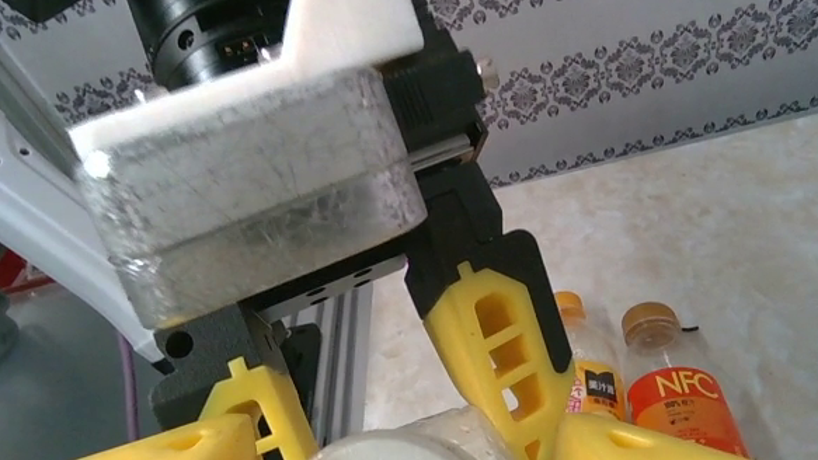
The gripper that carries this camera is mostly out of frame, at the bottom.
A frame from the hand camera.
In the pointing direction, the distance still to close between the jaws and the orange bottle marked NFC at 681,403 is 186 mm.
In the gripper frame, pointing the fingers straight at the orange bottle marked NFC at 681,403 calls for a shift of 170 mm to the right and 166 mm down.
